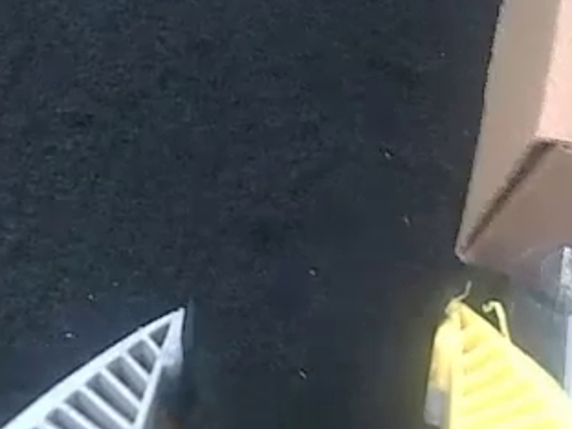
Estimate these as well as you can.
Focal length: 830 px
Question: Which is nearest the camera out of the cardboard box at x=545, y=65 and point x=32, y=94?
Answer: the cardboard box at x=545, y=65

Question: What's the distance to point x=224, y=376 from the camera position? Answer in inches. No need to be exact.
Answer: about 7 in

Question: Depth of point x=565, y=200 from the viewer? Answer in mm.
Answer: about 173 mm

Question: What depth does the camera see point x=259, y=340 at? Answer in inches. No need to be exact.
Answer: about 7 in

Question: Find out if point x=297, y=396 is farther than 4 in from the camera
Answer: yes

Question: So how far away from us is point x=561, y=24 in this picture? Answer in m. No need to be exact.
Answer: about 0.18 m

